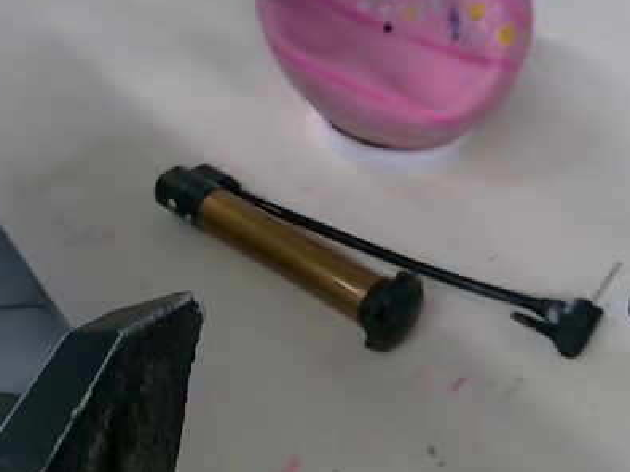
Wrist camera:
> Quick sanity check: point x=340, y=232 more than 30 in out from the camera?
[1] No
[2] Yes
[1]
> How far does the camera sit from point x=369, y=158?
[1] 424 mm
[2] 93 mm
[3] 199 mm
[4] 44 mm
[1]
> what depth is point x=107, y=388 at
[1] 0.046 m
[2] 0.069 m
[2]
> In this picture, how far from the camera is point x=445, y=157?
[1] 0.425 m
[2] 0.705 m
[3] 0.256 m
[1]
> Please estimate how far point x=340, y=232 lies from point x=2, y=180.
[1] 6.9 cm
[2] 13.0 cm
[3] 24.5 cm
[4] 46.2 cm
[3]
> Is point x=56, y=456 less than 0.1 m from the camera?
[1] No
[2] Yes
[2]
